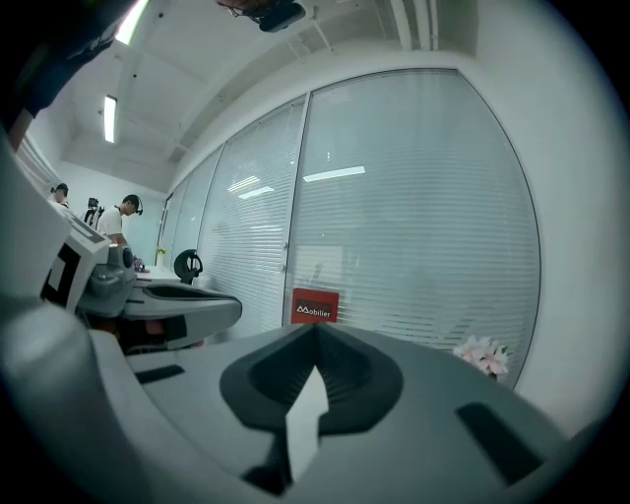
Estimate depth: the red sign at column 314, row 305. Around 51.8 cm.
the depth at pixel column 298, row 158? Around 74.1 cm.
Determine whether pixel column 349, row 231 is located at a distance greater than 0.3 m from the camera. Yes.
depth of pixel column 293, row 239 Around 68.3 cm.
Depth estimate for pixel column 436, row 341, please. Around 37.3 cm.
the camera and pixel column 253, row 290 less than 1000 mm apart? Yes.
